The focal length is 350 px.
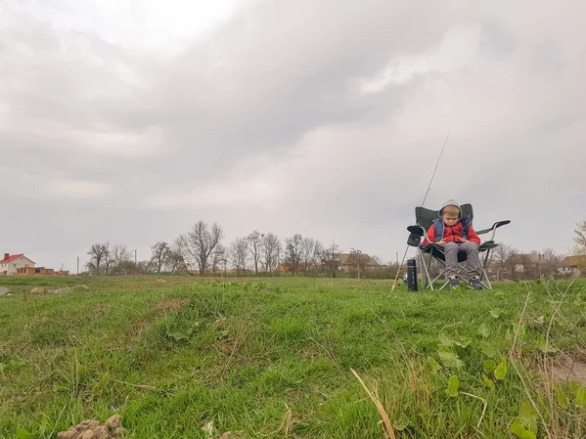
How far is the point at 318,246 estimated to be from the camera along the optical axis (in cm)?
5821

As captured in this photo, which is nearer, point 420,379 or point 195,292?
point 420,379

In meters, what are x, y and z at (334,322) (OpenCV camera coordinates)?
(0.39, 0.98, 3.36)

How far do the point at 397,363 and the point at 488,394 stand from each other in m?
0.60

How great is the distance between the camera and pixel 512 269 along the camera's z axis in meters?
27.2

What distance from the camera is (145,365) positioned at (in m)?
2.81

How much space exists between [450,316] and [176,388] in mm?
2477

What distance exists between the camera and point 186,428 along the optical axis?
6.65ft

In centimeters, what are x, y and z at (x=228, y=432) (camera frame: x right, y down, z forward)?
(-34, 111, 185)

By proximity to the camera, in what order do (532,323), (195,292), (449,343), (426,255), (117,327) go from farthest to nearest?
(426,255)
(195,292)
(117,327)
(532,323)
(449,343)

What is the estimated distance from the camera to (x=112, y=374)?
2634 millimetres

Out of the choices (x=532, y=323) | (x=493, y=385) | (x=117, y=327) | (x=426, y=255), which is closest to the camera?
(x=493, y=385)

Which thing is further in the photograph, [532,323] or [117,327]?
[117,327]

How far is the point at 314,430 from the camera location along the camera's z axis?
182cm

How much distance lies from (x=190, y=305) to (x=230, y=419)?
1.84m

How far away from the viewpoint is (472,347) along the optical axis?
231cm

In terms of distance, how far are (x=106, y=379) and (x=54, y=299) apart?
420 cm

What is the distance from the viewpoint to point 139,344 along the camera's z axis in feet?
9.87

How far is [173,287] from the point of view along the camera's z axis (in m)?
4.70

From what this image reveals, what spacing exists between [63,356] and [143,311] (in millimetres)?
826

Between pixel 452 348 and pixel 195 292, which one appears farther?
pixel 195 292

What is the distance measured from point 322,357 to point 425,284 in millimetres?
4840

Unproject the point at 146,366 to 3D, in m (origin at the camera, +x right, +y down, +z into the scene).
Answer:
(-1.16, 1.16, 2.79)
